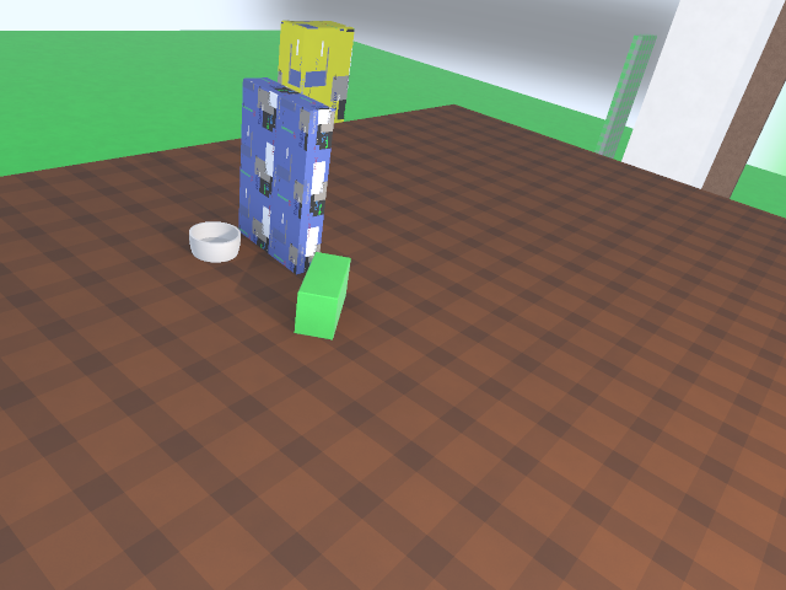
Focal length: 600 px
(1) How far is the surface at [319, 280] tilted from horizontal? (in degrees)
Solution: 0°
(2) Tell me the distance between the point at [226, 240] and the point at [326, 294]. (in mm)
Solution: 169 mm
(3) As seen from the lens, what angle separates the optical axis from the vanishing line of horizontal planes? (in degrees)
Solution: 31°
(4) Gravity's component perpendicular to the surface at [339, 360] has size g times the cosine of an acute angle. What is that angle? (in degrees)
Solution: 0°
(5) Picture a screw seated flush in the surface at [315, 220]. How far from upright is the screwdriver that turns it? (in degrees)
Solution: 90°
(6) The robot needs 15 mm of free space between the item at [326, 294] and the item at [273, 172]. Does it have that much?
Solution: Yes
